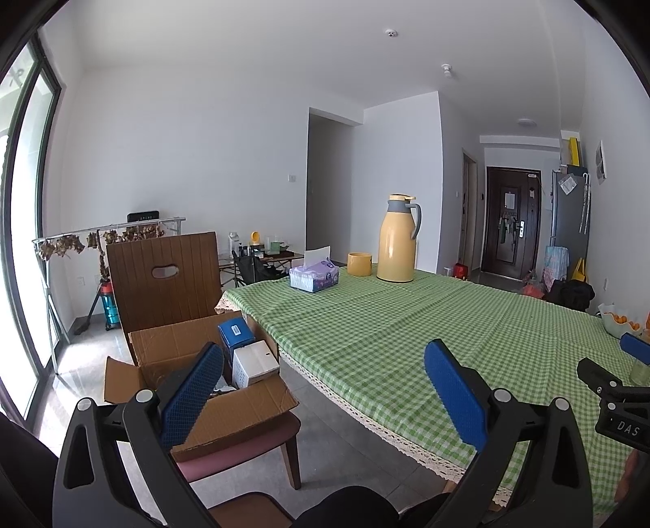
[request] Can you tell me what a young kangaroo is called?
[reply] A joey
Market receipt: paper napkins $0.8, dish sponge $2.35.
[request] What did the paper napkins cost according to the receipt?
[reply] $0.8
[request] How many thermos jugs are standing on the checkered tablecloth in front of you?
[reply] One
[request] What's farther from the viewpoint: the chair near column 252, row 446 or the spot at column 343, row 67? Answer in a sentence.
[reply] In this photo, of the chair near column 252, row 446 and the spot at column 343, row 67, the more distant one is the spot at column 343, row 67.
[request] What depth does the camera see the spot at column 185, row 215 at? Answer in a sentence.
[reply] The camera depth at the spot at column 185, row 215 is 7.3 feet.
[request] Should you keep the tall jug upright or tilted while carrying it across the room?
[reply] Upright
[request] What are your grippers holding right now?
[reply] Nothing, they're empty
